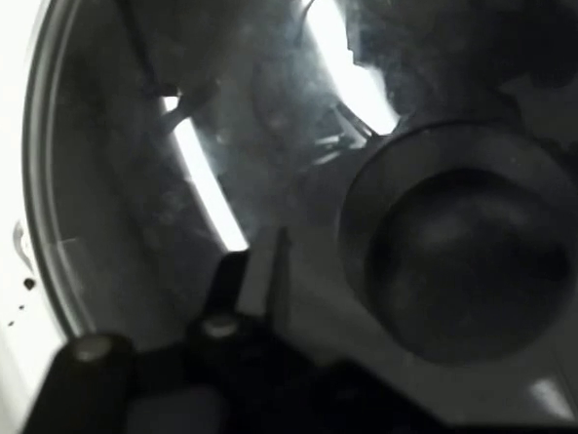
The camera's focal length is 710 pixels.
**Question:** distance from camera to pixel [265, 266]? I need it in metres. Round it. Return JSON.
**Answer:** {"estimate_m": 0.14}

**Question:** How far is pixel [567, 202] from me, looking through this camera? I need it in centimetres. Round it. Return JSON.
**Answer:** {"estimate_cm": 15}

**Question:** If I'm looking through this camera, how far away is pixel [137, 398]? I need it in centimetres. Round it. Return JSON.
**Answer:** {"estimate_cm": 11}

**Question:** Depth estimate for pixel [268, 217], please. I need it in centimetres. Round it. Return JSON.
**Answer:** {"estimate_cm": 29}

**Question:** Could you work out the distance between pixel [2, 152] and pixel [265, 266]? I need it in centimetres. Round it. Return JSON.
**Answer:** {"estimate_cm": 23}

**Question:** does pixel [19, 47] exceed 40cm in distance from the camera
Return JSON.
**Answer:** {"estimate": false}

